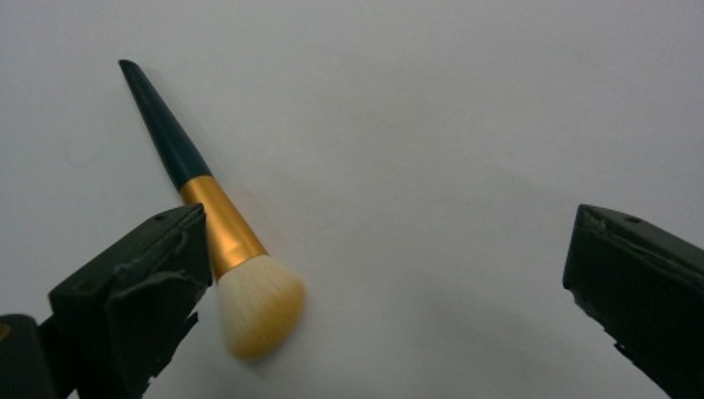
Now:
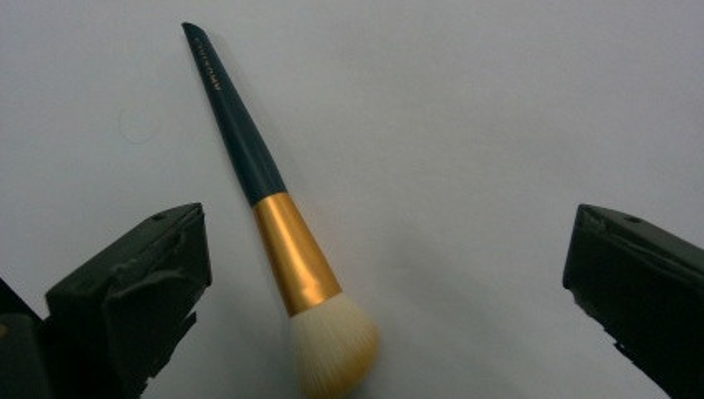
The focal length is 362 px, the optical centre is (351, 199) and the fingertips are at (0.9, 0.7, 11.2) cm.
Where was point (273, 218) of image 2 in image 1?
[195, 196]
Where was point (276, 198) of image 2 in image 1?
[198, 180]
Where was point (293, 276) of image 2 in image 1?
[215, 243]
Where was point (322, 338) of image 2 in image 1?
[243, 290]
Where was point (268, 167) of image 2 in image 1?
[192, 157]
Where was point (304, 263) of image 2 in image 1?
[226, 230]
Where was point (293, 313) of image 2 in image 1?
[218, 276]
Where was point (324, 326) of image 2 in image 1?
[246, 280]
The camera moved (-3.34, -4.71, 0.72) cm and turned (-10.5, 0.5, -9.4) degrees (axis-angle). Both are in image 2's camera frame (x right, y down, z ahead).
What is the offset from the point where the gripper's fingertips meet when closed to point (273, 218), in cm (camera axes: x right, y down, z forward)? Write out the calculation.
In image 1: (195, 196)
Lens distortion: small
Without the rotation = (195, 196) rotated by (10.5, -0.5, 9.4) degrees = (195, 102)
Parallax in y = 102 − 218 = -116 px
Pixels from centre = 102 − 199 = -97 px
Depth = (focal length × move down − pixels from centre × move ahead) ÷ parallax = (362 × (-4.71) − (-97) × 0.72) ÷ (-116) = (-1705.02 − (-69.84)) ÷ (-116) = -1635.18 ÷ (-116) = 14.1 cm
Right of the camera = (x − centre x) × depth ÷ focal length = (273 − 351) × 14.1 ÷ 362 = -3.0 cm
Down from the camera = (y − centre y) × depth ÷ focal length = (218 − 199) × 14.1 ÷ 362 = 0.7 cm
Offset = (right, down, depth) − fingertips = (-3.0, 0.7, 14.1) − (0.9, 0.7, 11.2) = (-3.9, 0.0, 2.9) cm
Would the fingertips close on that exact spot? no
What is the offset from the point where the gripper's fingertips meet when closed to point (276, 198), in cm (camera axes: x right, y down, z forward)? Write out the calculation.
In image 1: (198, 180)
Lens distortion: small
Without the rotation = (198, 180) rotated by (10.5, -0.5, 9.4) degrees = (200, 86)
Parallax in y = 86 − 198 = -112 px
Pixels from centre = 86 − 199 = -113 px
Depth = (focal length × move down − pixels from centre × move ahead) ÷ parallax = (362 × (-4.71) − (-113) × 0.72) ÷ (-112) = (-1705.02 − (-81.36)) ÷ (-112) = -1623.66 ÷ (-112) = 14.5 cm
Right of the camera = (x − centre x) × depth ÷ focal length = (276 − 351) × 14.5 ÷ 362 = -3.0 cm
Down from the camera = (y − centre y) × depth ÷ focal length = (198 − 199) × 14.5 ÷ 362 = 0.0 cm
Offset = (right, down, depth) − fingertips = (-3.0, 0.0, 14.5) − (0.9, 0.7, 11.2) = (-3.9, -0.7, 3.3) cm
Would the fingertips close on that exact spot? no
